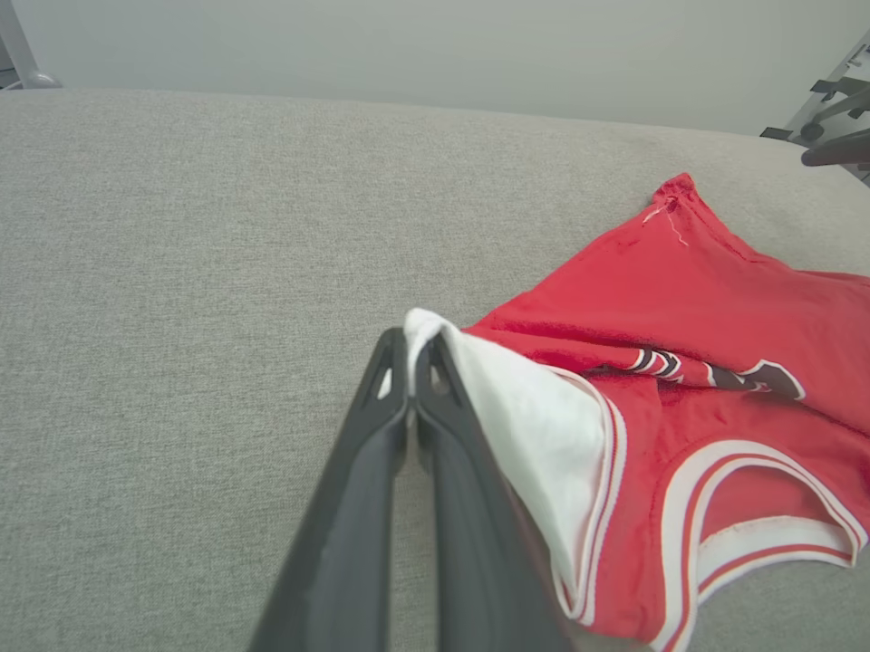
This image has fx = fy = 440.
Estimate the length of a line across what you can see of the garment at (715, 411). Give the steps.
Real size ≈ 21.3 cm
Edge pixels: (620, 226), (790, 558)
Size in the image = sqrt((790 - 620)^2 + (558 - 226)^2) = 373 px
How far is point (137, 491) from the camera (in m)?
0.18
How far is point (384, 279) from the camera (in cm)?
25.9
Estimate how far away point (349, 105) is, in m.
0.39
